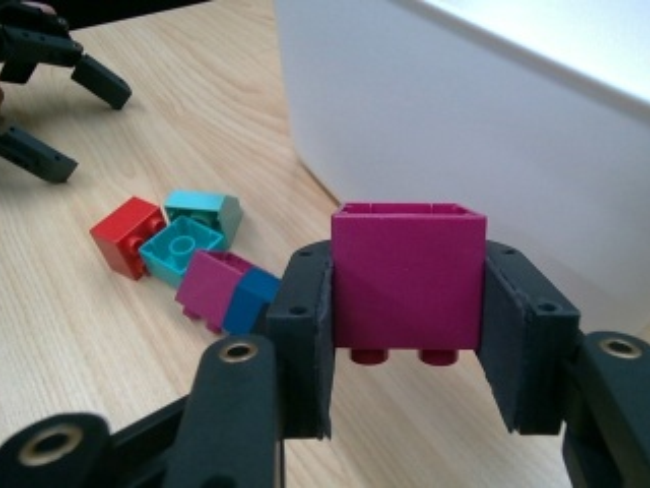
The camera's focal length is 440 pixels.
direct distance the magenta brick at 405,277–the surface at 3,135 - 29.1 cm.
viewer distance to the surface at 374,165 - 21.7 cm.
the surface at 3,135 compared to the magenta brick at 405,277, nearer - The magenta brick at 405,277.
